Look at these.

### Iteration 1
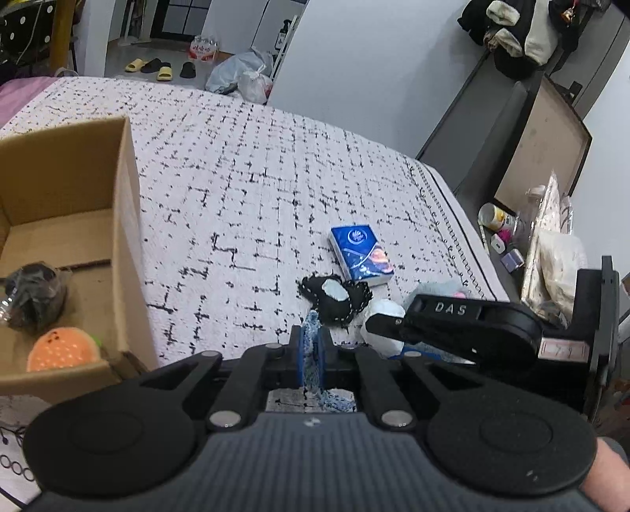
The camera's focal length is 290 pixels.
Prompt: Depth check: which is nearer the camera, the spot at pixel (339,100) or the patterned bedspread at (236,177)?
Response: the patterned bedspread at (236,177)


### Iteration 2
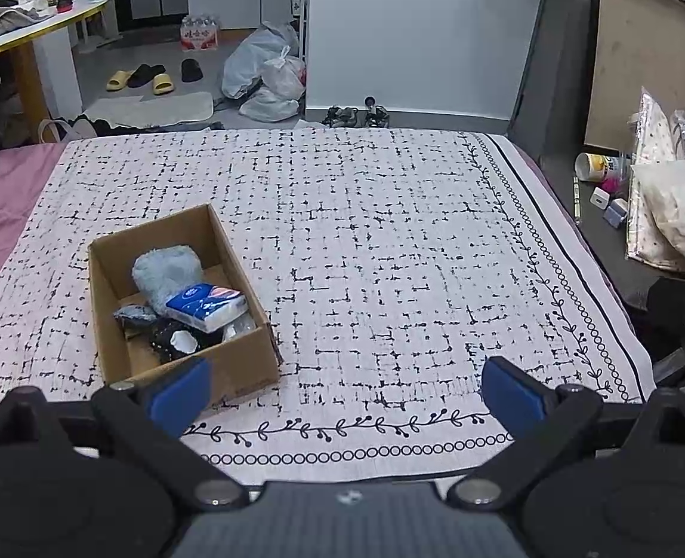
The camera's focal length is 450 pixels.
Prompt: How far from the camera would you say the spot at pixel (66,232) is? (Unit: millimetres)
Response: 591 mm

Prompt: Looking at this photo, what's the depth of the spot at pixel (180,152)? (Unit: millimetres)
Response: 760 mm

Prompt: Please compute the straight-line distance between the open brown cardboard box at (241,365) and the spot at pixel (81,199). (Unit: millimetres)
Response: 492 mm

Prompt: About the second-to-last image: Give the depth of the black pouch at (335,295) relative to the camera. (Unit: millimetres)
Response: 266 mm

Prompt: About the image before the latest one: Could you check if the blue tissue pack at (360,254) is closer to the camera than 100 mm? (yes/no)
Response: no

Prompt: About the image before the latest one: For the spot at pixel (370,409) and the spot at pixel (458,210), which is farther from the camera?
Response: the spot at pixel (458,210)

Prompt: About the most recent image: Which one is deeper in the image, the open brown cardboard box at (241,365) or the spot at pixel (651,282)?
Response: the spot at pixel (651,282)

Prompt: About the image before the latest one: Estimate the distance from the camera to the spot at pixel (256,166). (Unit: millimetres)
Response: 379 mm

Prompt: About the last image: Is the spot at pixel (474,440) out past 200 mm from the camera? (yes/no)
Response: yes

